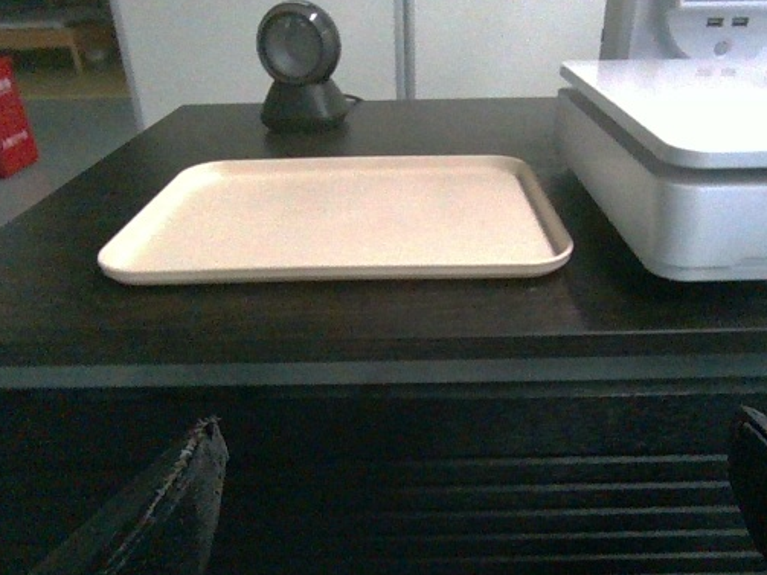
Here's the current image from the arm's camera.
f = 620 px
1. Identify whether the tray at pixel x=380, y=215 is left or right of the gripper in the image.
left
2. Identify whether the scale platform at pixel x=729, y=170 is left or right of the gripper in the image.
right
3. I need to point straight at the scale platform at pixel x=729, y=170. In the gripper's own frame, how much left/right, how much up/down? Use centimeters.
right 15.3cm; down 2.8cm
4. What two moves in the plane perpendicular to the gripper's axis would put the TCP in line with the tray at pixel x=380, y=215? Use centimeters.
left 3.5cm; down 10.6cm
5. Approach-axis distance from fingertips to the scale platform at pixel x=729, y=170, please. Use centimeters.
23.2cm
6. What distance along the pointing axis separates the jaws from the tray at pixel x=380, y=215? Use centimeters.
36.6cm
